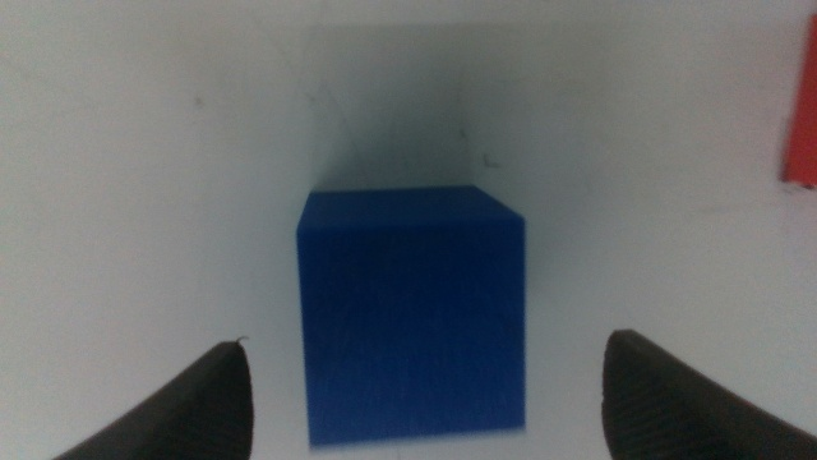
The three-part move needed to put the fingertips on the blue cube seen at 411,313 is 0.004 meters left, 0.012 meters up and 0.003 meters forward.
